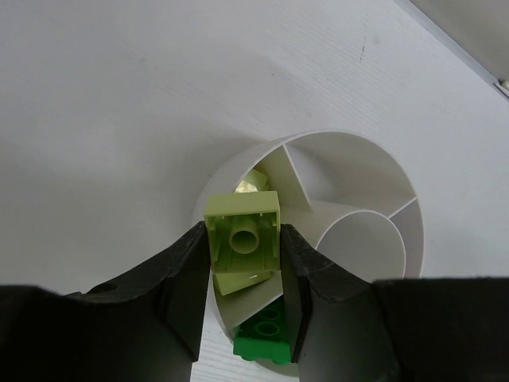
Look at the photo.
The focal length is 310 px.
For the round white divided dish at [362, 151], the stationary target, which direction must the green brick at [266, 338] be moved horizontally in the image? -> right
vertically in the picture, does the lime-yellow brick at [242, 228] go down or up to reach the green brick at [266, 338]? -> down
To reach the round white divided dish at [362, 151], which way would the lime-yellow brick at [242, 228] need to slide across the image, right or left? -> right
Direction in the image for moving the round white divided dish at [362, 151] to the green brick at [266, 338]? Answer up or down. -> down
Which is it for the lime-yellow brick at [242, 228] to reach the round white divided dish at [362, 151]: farther from the camera, or closer to it? -> farther
